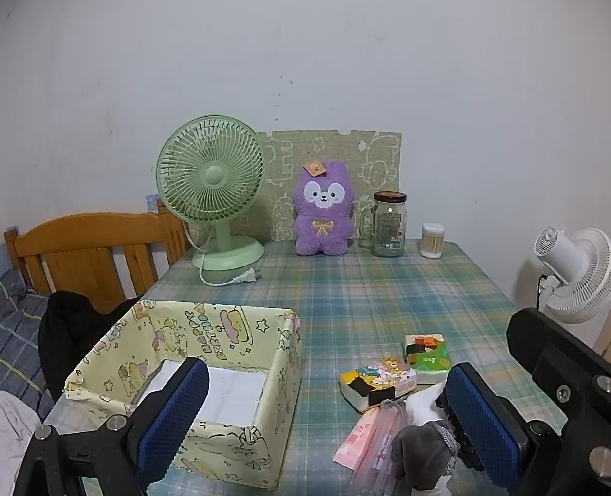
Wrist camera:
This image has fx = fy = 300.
Farther one, the green fan @ [212, 190] or the purple plush bunny @ [323, 211]?
=> The purple plush bunny.
Say which is more distant from the camera: the yellow cartoon-print fabric box @ [237, 396] or pixel [175, 225].
=> Pixel [175, 225].
The rolled grey sock @ [423, 454] nearer to the lens than the white floor fan @ [576, 271]?
=> Yes.
Estimate, in the real 3D scene, the distance from pixel [187, 77] to the cotton-swab tub @ [431, 239].
=> 0.727 m.
Report the depth value at the cotton-swab tub @ [431, 239].
=> 0.637 m.
How far is pixel [126, 265] from where the picture was taken?
=> 0.821 m.
I'm trying to tell which is farther from the camera, the pink packet @ [361, 437] or pixel [242, 131].
=> Pixel [242, 131].
